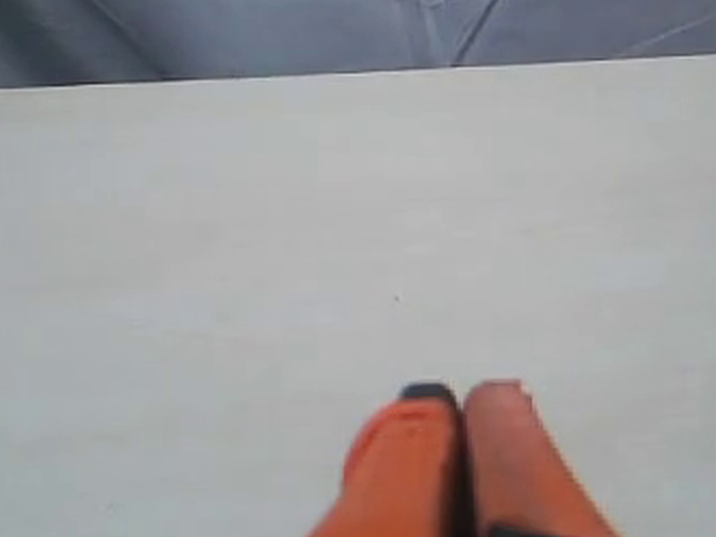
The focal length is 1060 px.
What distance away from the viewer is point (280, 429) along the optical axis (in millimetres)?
415

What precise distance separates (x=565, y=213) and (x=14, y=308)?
0.266m

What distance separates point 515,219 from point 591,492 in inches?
7.46

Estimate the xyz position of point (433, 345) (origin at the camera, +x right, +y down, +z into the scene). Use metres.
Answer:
(0.032, 0.032, 0.453)

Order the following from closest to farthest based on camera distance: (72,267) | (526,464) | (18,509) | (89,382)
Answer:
(526,464) < (18,509) < (89,382) < (72,267)

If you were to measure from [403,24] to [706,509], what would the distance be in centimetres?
54.4

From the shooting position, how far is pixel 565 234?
523 millimetres

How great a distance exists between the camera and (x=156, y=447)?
1.348 ft

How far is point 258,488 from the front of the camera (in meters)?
0.391

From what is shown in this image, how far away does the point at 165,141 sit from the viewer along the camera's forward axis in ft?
2.060

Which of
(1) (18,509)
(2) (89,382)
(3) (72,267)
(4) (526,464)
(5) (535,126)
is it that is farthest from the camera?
(5) (535,126)

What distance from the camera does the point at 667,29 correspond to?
0.848m

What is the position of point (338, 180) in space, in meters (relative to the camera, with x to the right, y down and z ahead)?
(-0.011, -0.048, 0.581)

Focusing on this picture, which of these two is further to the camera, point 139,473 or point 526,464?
point 139,473

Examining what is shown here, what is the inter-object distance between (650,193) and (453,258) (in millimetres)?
124

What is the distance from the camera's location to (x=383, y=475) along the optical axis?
0.312 feet

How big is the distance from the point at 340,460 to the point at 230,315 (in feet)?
0.351

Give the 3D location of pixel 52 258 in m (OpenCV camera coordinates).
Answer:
(-0.144, -0.006, 0.526)

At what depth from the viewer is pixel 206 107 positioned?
66.7 cm

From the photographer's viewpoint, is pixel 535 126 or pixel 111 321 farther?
pixel 535 126

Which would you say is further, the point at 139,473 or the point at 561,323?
the point at 561,323

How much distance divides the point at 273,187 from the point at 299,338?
5.48 inches

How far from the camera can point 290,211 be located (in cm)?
55.5
